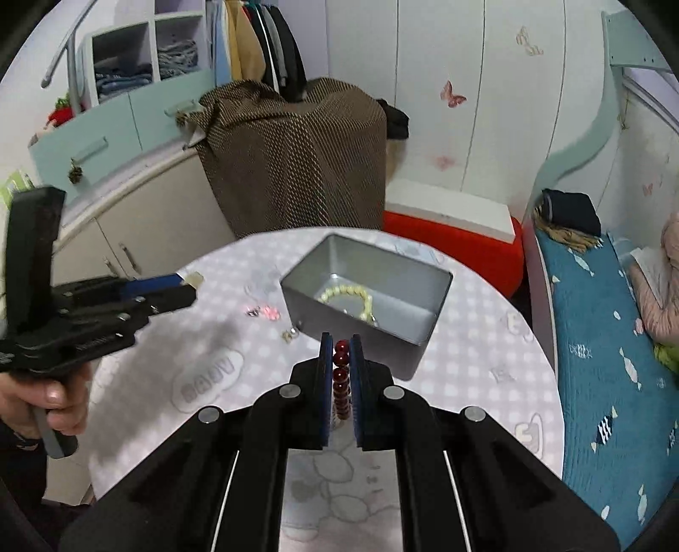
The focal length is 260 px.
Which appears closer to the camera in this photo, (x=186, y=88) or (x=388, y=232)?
(x=186, y=88)

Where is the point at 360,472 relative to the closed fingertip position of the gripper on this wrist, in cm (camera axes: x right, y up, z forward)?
(1.7, -12.4, 4.2)

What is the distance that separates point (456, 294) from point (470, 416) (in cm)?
26.7

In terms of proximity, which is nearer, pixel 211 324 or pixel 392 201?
pixel 211 324

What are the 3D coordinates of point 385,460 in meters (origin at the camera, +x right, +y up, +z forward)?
(0.039, -0.154, 0.177)

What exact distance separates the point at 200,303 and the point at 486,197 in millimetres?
1343

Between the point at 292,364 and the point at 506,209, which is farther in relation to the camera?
the point at 506,209

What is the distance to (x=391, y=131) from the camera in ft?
3.244

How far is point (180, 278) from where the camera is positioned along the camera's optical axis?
196 millimetres

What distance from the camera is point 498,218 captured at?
3.323 ft

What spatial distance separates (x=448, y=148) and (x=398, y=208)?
1.409 feet

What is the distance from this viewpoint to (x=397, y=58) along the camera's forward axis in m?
0.881

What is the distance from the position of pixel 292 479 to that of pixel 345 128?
796 mm

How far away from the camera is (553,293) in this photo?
2.165 feet

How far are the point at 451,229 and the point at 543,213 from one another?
0.451 meters

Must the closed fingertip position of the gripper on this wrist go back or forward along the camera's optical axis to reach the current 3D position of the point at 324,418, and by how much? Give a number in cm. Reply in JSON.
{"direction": "back", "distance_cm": 6.1}

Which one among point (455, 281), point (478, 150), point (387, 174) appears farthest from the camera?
point (387, 174)

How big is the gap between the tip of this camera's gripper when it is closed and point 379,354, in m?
0.104

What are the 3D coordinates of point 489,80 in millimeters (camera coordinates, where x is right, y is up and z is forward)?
(669, 872, 766)

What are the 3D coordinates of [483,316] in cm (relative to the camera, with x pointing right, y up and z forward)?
(17.4, -4.8, 27.8)

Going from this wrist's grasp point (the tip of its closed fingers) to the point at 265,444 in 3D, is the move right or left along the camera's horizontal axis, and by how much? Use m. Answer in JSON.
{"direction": "left", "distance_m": 0.019}

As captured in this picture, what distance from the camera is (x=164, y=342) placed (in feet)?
0.873

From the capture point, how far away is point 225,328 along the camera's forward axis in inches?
11.17

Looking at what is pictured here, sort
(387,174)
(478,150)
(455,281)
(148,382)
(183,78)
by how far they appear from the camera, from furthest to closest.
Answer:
(387,174) > (478,150) > (183,78) > (455,281) > (148,382)

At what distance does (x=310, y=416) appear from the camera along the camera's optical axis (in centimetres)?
6.7

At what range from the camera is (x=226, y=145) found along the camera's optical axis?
0.710 metres

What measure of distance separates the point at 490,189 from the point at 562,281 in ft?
2.104
